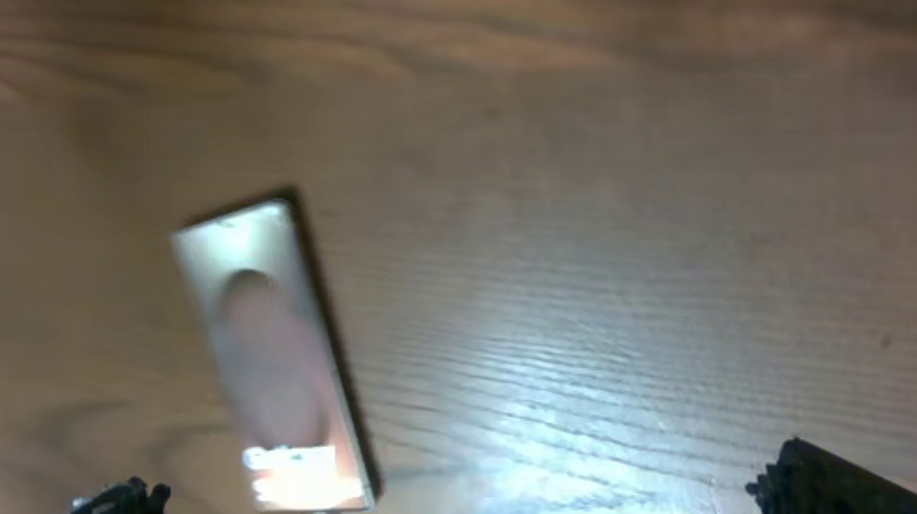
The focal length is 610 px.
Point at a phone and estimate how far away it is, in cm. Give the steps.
Pixel: (242, 251)
Edges: (230, 211), (316, 511)
Span in pixels = sqrt((316 - 230)^2 + (511 - 211)^2) = 312 px
Physical span: about 16.2 cm
Distance = focal length * physical span / span in pixels = 610 * 16.2 / 312 = 31.7 cm
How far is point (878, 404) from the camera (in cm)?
22.3
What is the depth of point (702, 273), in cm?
23.6
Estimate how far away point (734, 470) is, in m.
0.246
